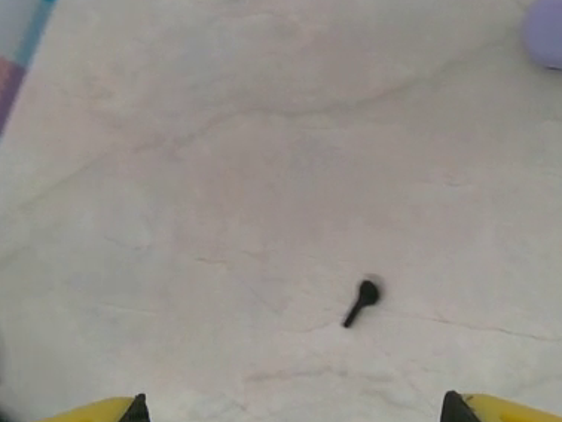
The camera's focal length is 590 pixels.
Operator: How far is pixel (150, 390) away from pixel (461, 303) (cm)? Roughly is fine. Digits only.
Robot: 24
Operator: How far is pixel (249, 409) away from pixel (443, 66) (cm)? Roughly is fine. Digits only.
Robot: 26
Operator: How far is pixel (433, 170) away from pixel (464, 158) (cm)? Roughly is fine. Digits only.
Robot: 2
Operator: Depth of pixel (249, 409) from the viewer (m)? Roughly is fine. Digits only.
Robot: 0.39
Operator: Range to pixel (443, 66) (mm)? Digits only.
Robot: 370
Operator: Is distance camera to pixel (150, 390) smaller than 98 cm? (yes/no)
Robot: Yes.
